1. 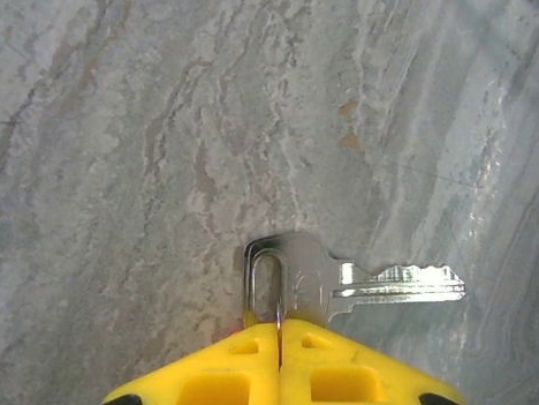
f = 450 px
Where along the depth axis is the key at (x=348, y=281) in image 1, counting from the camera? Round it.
11cm
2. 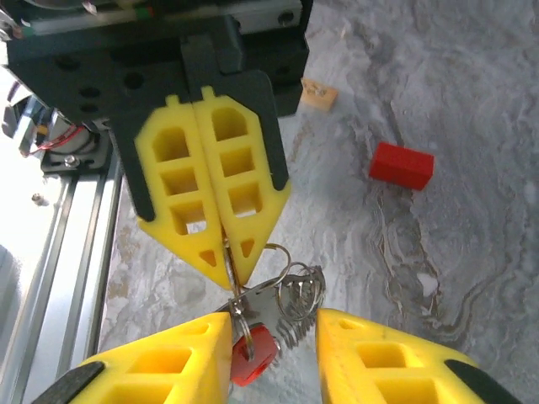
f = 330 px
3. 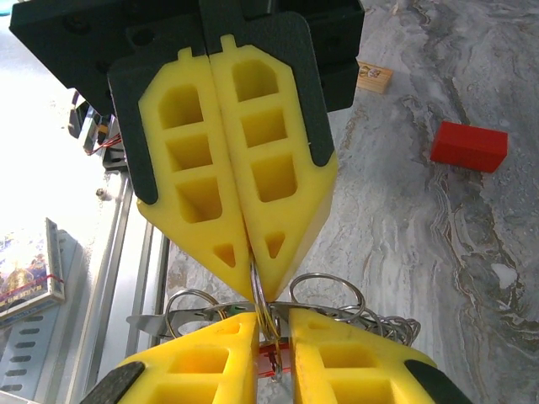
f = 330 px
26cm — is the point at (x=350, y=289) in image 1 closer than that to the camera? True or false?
True
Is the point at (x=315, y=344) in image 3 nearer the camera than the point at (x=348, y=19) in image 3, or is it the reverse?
The point at (x=315, y=344) in image 3
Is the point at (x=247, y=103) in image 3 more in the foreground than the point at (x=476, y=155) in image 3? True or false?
True
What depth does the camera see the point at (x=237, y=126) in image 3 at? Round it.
8cm
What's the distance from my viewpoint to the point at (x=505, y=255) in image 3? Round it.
28cm
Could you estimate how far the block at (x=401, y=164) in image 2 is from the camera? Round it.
34cm
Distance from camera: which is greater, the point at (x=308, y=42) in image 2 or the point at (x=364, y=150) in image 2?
The point at (x=308, y=42) in image 2
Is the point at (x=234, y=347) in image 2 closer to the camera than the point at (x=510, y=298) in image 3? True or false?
True
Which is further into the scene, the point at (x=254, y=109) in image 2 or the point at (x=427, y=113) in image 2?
The point at (x=427, y=113) in image 2
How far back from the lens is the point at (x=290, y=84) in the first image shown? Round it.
10cm
